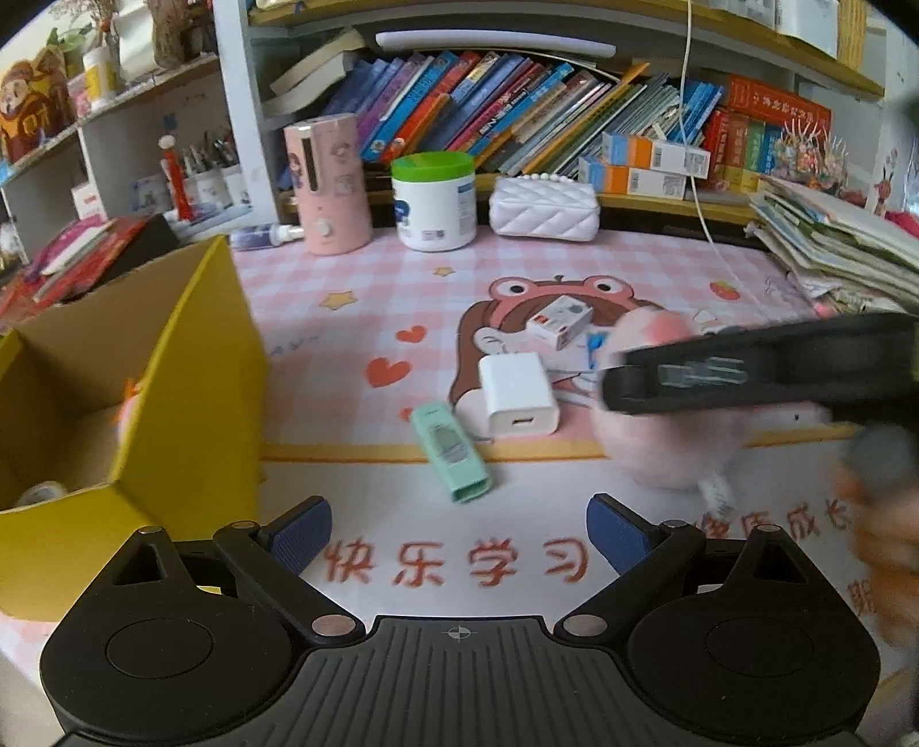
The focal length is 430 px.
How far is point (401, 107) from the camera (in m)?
0.503
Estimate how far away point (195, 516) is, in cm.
15.3
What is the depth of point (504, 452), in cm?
26.5
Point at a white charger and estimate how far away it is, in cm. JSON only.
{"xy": [520, 396], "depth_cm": 26.3}
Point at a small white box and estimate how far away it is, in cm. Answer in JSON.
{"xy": [560, 321], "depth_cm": 33.7}
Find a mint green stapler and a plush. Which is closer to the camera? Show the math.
Mint green stapler: pixel (453, 451), depth ≈ 24.1 cm
Plush: pixel (683, 449), depth ≈ 17.1 cm
Depths: 17.1 < 24.1
Closer to the camera: plush
